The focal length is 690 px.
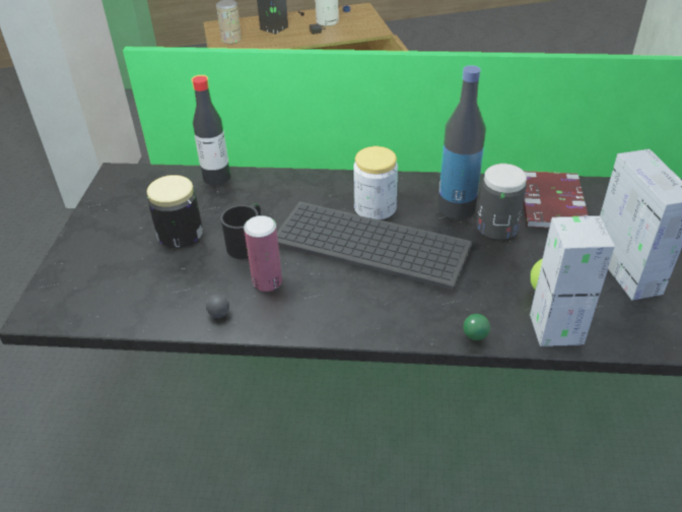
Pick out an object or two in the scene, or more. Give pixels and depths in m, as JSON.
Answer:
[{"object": "book", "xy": [552, 197], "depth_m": 1.379}, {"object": "bottle", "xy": [209, 135], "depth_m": 1.385}, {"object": "can", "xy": [263, 253], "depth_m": 1.153}, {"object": "jar", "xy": [376, 183], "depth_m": 1.296}]

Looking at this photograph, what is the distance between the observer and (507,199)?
123.7cm

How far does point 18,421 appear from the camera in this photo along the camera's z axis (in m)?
2.07

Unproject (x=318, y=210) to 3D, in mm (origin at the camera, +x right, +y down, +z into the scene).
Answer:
(-45, -90, 1362)

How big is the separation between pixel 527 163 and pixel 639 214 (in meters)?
0.68

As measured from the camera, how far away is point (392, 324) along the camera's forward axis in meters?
1.15

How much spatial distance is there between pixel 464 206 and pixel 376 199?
175 millimetres

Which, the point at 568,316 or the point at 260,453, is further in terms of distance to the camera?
the point at 260,453

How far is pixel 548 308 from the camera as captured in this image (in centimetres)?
105.3

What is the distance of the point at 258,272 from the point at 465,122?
45.6 cm

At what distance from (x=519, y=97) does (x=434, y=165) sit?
27.7 centimetres

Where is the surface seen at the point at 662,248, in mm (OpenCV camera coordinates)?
(521, -12, 1106)

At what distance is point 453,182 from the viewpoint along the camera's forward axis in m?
1.30

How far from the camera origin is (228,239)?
4.134 ft

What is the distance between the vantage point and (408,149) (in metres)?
1.77

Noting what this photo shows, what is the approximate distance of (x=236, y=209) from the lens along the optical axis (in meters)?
1.29

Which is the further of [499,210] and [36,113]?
[36,113]
